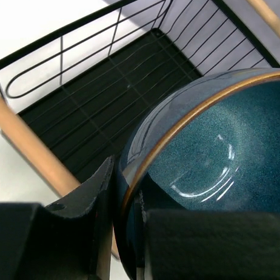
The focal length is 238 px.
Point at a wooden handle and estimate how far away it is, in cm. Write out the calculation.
Location: (15, 131)
Edges: (9, 139), (26, 124)
Span in the image = √((26 - 9)² + (139 - 124)²) = 23 px
Physical span ≈ 1.9 cm
Depth = focal length · physical span / span in the image = 238 · 1.9 / 23 = 19.7 cm
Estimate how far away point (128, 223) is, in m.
0.097
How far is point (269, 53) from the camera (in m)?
0.447
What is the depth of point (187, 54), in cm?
56.3
